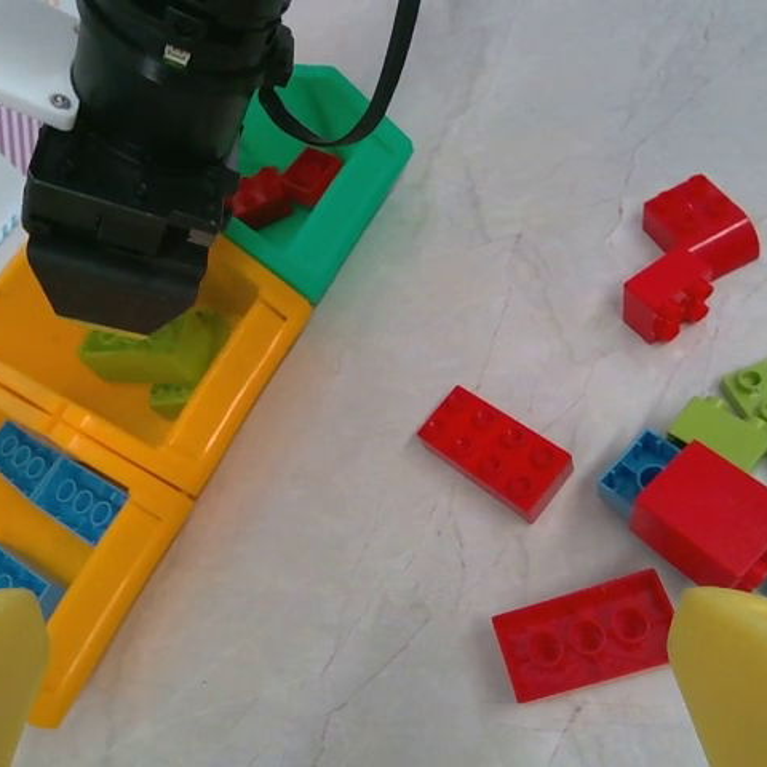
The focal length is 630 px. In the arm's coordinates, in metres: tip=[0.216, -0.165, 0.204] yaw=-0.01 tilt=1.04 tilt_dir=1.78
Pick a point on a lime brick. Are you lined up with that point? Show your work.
Lime brick: pixel (707, 419)
Where the gripper would land if it went straight down: (524, 710)
Offset right in the image ≈ 0.088 m
Offset up in the image ≈ 0.096 m
Image right, in the arm's axes = (cos(yaw), sin(yaw)) = (cos(-0.01), sin(-0.01)) = (1.000, -0.010)
Image up, in the arm's axes = (-sin(yaw), cos(yaw)) = (0.010, 1.000)
Move = offset right × image right + offset up × image up = 0.088 × (1.000, -0.010) + 0.096 × (0.010, 1.000) = (0.089, 0.095) m
Target = tip + move = (0.216, -0.165) + (0.089, 0.095) = (0.305, -0.070) m
Length of the move = √(0.089² + 0.095²) = 0.130 m
Lined up (within 0.02 m)? 0.130 ≥ 0.02, so no
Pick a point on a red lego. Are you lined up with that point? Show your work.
Red lego: pixel (515, 464)
Where the gripper would land if it went straight down: (524, 710)
Offset right in the image ≈ 0.012 m
Offset up in the image ≈ 0.094 m
Image right, in the arm's axes = (cos(yaw), sin(yaw)) = (cos(-0.01), sin(-0.01)) = (1.000, -0.010)
Image up, in the arm's axes = (-sin(yaw), cos(yaw)) = (0.010, 1.000)
Move = offset right × image right + offset up × image up = 0.012 × (1.000, -0.010) + 0.094 × (0.010, 1.000) = (0.013, 0.094) m
Target = tip + move = (0.216, -0.165) + (0.013, 0.094) = (0.229, -0.071) m
Length of the move = √(0.013² + 0.094²) = 0.095 m
Lined up (within 0.02 m)? 0.095 ≥ 0.02, so no
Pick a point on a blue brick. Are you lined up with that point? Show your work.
Blue brick: pixel (654, 451)
Where the gripper would land if it went straight down: (524, 710)
Offset right in the image ≈ 0.068 m
Offset up in the image ≈ 0.092 m
Image right, in the arm's axes = (cos(yaw), sin(yaw)) = (cos(-0.01), sin(-0.01)) = (1.000, -0.010)
Image up, in the arm's axes = (-sin(yaw), cos(yaw)) = (0.010, 1.000)
Move = offset right × image right + offset up × image up = 0.068 × (1.000, -0.010) + 0.092 × (0.010, 1.000) = (0.069, 0.091) m
Target = tip + move = (0.216, -0.165) + (0.069, 0.091) = (0.285, -0.074) m
Length of the move = √(0.069² + 0.091²) = 0.114 m
Lined up (within 0.02 m)? 0.114 ≥ 0.02, so no
